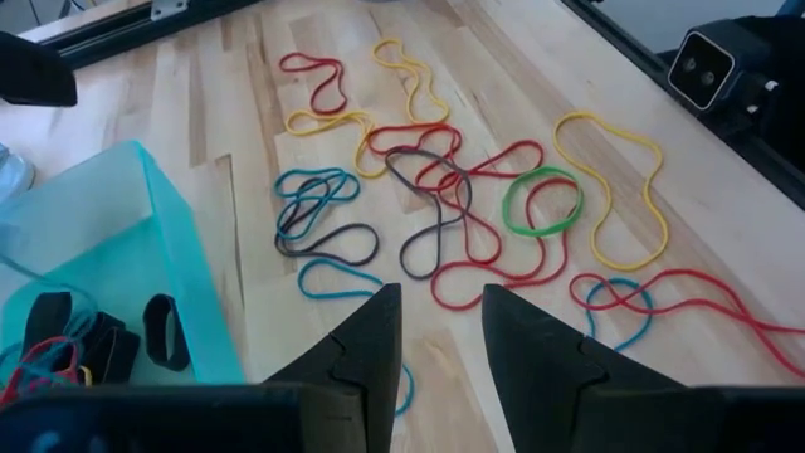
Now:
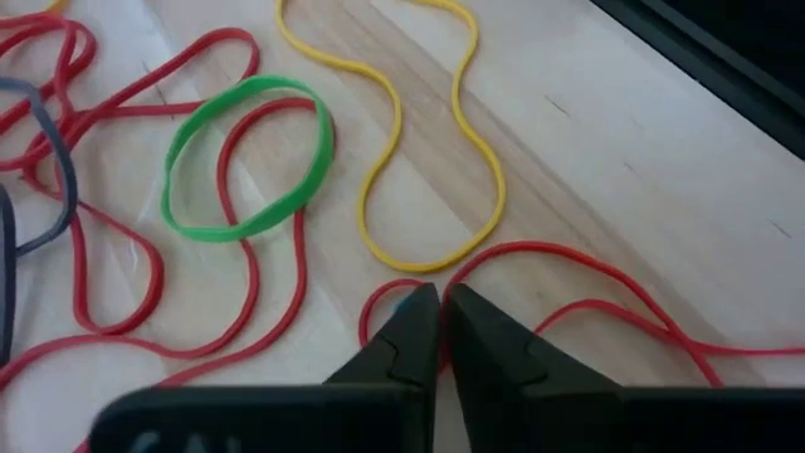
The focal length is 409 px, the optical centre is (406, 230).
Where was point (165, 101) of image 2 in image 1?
[496, 170]
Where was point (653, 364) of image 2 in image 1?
[735, 324]
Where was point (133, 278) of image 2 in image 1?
[487, 244]
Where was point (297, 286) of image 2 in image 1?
[563, 261]
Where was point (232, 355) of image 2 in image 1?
[531, 281]
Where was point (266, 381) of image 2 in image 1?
[547, 294]
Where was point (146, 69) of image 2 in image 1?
[487, 154]
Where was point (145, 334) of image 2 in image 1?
[494, 266]
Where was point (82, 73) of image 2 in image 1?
[457, 152]
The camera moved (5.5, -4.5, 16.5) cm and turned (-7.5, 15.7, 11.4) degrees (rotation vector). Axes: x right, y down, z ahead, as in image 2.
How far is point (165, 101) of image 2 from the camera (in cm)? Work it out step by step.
In image 1: (496, 170)
Lens distortion: small
Corrected for the turn = (496, 170) rotated by (7.5, -15.7, -11.4) degrees = (365, 110)
Disparity in x = 365 - 165 = 200 px
Pixels from centre = 365 - 406 = -41 px
Depth = (focal length * move right - pixels from centre * move ahead) / disparity = (409 * 5.5 - (-41) * 16.5) / 200 = (2249.5 - (-676.5)) / 200 = 2926 / 200 = 14.6 cm
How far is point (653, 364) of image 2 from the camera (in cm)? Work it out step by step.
In image 1: (735, 324)
Lens distortion: small
Corrected for the turn = (735, 324) rotated by (7.5, -15.7, -11.4) degrees = (583, 213)
Disparity in y = 213 - 364 = -151 px
Pixels from centre = 213 - 230 = -17 px
Depth = (focal length * move down - pixels from centre * move ahead) / disparity = (409 * (-4.5) - (-17) * 16.5) / (-151) = (-1840.5 - (-280.5)) / (-151) = -1560 / (-151) = 10.3 cm
